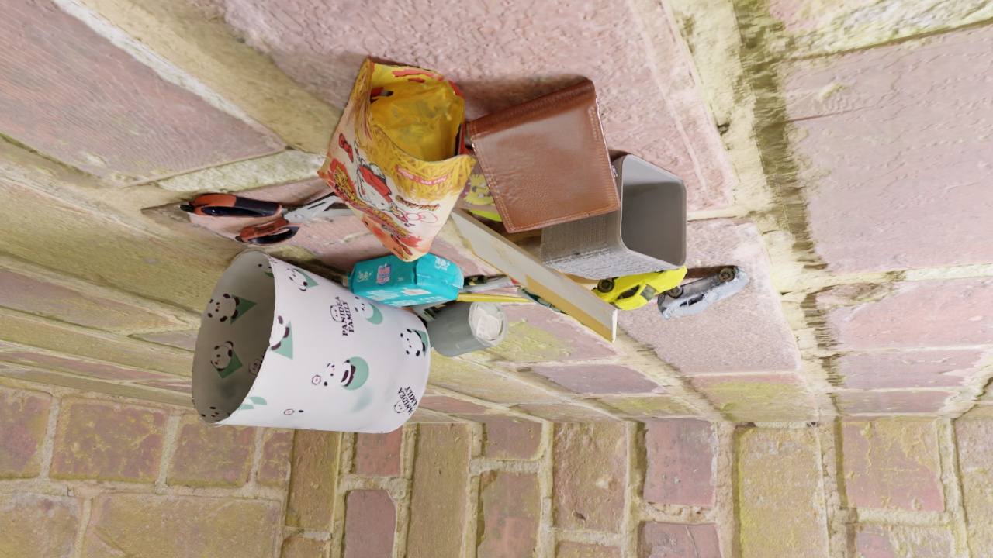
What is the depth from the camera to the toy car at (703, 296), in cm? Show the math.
Opposite edges: (659, 311), (747, 275)
Real size parallel to the image plane ≈ 12.4 cm
Apparent size = √((747 − 659)² + (311 − 275)²) = 95 px
Focal length ≈ 710 px
Distance from the camera = focal length × real size / apparent size = 710 × 12.4 / 95 = 92.7 cm
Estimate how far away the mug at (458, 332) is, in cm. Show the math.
Opposite edges: (429, 336), (506, 315)
Real size parallel to the image plane ≈ 12.4 cm
Apparent size = √((506 − 429)² + (336 − 315)²) = 80 px
Distance from the camera = focal length × real size / apparent size = 710 × 12.4 / 80 = 110.0 cm
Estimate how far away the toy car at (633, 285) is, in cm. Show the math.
Opposite edges: (592, 290), (685, 274)
Real size parallel to the image plane ≈ 10.0 cm
Apparent size = √((685 − 592)² + (290 − 274)²) = 94 px
Distance from the camera = focal length × real size / apparent size = 710 × 10.0 / 94 = 75.5 cm
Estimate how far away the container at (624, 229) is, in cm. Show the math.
Opposite edges: (541, 231), (686, 231)
Real size parallel to the image plane ≈ 13.7 cm
Apparent size = 686 − 541 = 145 px
Distance from the camera = focal length × real size / apparent size = 710 × 13.7 / 145 = 67.1 cm
